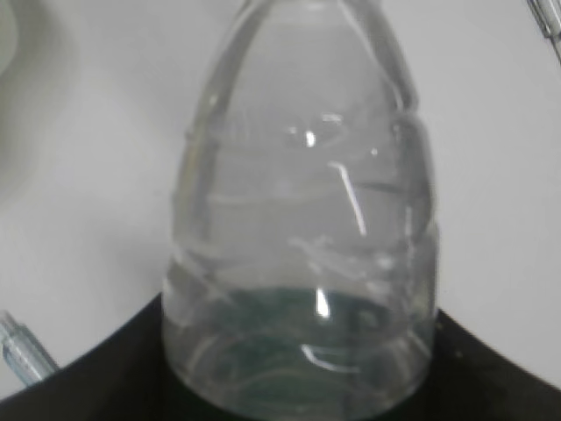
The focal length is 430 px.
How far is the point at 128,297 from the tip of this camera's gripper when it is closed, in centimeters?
14.6

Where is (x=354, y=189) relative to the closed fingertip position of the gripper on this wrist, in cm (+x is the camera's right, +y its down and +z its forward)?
(4.4, -3.4, 15.1)

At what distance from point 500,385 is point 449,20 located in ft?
0.808

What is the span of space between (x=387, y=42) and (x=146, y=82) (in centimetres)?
14.2

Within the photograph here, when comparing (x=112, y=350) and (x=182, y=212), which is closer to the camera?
(x=112, y=350)

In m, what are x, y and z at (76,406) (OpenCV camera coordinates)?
(-0.030, 0.031, 0.063)

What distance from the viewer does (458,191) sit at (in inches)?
10.58

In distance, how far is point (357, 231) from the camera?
26.8 cm

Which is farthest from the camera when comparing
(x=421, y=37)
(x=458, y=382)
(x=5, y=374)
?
(x=421, y=37)

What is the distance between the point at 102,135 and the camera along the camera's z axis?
0.231 m

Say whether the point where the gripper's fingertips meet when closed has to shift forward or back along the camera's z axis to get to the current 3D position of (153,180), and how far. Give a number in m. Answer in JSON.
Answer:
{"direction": "forward", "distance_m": 0.116}

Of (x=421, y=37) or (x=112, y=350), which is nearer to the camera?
(x=112, y=350)

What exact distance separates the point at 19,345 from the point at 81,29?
0.550 feet

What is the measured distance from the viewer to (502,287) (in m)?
0.276

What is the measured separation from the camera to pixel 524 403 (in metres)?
0.065

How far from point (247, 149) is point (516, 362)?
219 millimetres

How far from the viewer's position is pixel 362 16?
0.851ft

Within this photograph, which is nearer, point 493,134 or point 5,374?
point 5,374

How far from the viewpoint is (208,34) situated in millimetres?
240

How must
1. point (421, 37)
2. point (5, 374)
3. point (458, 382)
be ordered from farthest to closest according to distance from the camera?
point (421, 37) → point (5, 374) → point (458, 382)

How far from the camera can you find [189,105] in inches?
9.40

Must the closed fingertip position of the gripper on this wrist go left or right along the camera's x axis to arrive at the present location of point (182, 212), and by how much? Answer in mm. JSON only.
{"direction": "left", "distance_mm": 58}

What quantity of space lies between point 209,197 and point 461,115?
0.533 feet

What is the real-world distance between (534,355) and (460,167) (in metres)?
0.132

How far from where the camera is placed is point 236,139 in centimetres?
26.3

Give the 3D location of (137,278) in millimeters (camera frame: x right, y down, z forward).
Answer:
(-78, 46, 237)

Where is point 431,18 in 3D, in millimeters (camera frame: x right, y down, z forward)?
(91, -105, 262)
